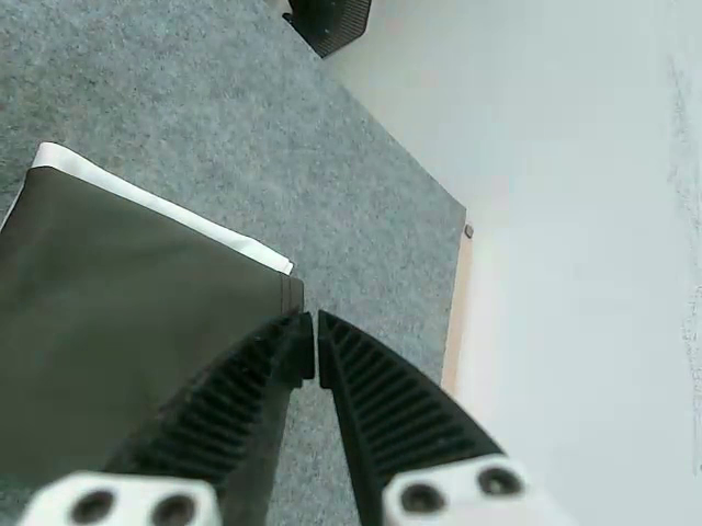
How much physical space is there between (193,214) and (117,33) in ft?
0.43

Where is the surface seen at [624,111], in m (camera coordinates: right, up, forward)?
(0.309, 0.161, 0.552)

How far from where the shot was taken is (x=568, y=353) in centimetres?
48.7

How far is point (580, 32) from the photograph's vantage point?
2.093ft

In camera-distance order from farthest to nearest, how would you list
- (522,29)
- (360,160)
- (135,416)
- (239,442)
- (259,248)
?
(522,29), (360,160), (259,248), (135,416), (239,442)

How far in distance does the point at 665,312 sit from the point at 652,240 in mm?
74

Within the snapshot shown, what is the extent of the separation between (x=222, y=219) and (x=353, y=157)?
175mm

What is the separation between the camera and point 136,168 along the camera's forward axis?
332mm

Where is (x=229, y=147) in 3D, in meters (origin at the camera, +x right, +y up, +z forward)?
(-0.089, 0.085, 0.388)

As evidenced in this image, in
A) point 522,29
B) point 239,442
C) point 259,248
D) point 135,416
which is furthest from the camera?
point 522,29

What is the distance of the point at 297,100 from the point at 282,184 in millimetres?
88

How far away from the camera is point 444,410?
9.4cm

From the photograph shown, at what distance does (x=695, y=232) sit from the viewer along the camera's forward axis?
18.03 inches

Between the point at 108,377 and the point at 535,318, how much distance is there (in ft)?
1.38

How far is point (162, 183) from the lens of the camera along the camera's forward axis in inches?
13.49

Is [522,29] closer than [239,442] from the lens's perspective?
No

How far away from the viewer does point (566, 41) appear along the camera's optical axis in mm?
646

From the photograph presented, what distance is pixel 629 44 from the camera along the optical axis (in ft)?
1.91

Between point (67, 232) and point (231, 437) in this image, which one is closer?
point (231, 437)

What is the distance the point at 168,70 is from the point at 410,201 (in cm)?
28.6

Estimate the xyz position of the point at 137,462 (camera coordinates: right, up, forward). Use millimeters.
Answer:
(-34, -34, 83)

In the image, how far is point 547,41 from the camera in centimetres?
66.8

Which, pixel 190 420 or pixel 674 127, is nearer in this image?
pixel 190 420
